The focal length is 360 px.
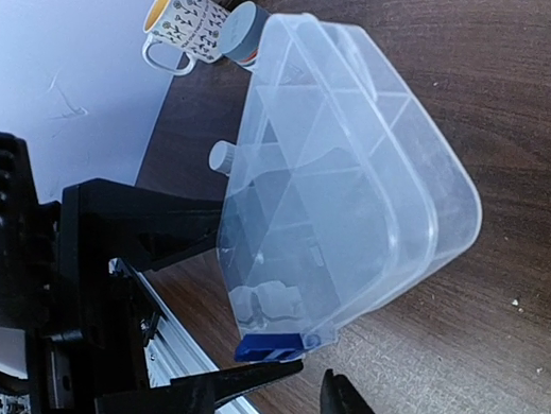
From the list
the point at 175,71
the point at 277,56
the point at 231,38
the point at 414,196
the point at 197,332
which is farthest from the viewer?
the point at 175,71

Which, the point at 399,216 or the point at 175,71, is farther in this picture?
the point at 175,71

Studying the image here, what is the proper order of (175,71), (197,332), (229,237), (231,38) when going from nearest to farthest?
1. (229,237)
2. (231,38)
3. (197,332)
4. (175,71)

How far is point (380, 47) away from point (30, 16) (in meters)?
0.605

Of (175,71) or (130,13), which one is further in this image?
(130,13)

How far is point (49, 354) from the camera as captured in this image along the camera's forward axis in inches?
4.23

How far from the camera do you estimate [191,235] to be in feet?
0.541

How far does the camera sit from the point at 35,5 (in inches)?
18.92

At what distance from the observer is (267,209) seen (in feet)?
0.343

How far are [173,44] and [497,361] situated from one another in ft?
1.691

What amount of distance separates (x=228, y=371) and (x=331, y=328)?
0.191ft

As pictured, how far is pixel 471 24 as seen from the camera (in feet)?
0.747

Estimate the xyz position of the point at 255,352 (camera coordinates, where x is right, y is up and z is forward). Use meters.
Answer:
(-0.005, -0.041, 0.096)

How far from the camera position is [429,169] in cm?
5.5

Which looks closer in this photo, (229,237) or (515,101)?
(229,237)

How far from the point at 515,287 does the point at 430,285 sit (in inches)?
2.30

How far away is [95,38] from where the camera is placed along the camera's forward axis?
0.571 metres

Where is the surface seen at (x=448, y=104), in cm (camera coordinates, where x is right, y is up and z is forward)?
(12.7, 7.4, 23.5)

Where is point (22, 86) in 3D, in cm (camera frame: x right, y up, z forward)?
(-45.5, 21.7, 51.3)

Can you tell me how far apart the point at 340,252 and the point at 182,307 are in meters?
0.404

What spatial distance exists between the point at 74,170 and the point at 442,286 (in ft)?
2.124

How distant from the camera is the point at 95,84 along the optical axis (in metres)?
0.596

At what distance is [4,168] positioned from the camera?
6.0cm
